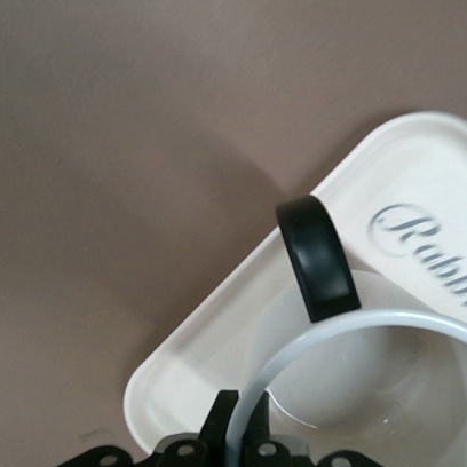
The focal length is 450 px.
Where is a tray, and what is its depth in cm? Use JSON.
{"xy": [433, 213], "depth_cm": 20.1}
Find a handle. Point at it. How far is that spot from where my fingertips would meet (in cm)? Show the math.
Where the fingertips would meet: at (240, 432), depth ≈ 16.4 cm
Handle: at (314, 247), depth ≈ 12.6 cm
Forward = object depth - fingertip depth = 12.6 - 16.4 = -3.8 cm
Right of the fingertips ≈ 2.3 cm
Down from the fingertips ≈ -6.7 cm
Distance = √(forward² + right² + down²) = √((-3.8)² + 2.3² + (-6.7)²) = 8.0 cm
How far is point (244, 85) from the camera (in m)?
0.20
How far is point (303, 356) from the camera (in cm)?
20.9
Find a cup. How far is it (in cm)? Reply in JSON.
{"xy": [380, 377], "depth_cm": 20.6}
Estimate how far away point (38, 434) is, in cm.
24.6
